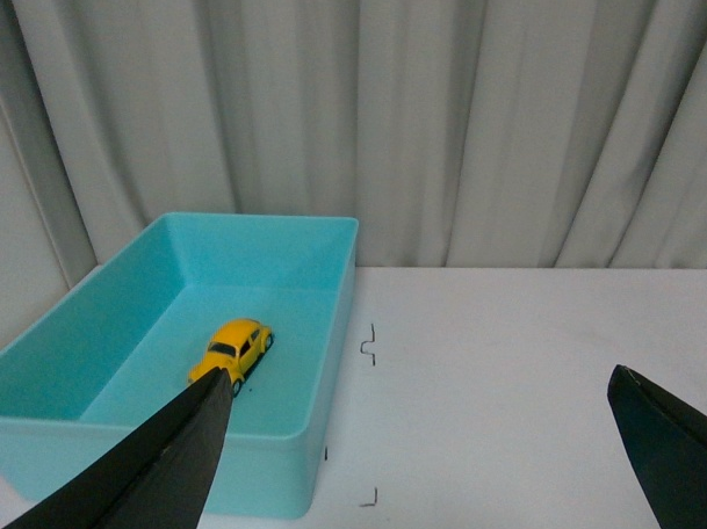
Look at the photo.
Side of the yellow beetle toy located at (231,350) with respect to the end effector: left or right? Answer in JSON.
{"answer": "left"}
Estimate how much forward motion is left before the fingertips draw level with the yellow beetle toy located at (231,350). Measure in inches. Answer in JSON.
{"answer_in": 9.8}
